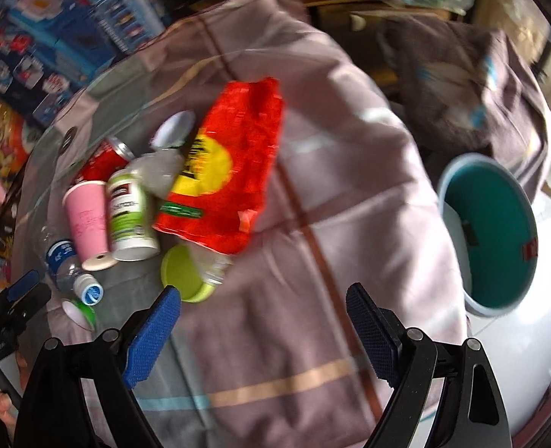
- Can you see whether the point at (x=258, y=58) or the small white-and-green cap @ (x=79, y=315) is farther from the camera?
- the point at (x=258, y=58)
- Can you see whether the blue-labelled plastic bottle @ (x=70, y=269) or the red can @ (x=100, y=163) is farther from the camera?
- the red can
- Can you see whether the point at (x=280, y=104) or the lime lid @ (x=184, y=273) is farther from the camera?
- the point at (x=280, y=104)
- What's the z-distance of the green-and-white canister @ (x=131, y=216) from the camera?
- approx. 192 mm
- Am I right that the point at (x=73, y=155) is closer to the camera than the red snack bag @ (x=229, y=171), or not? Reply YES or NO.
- NO
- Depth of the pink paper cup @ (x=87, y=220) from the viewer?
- approx. 187 mm
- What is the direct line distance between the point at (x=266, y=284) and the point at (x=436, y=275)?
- approx. 149 mm
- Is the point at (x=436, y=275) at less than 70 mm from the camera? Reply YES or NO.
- NO
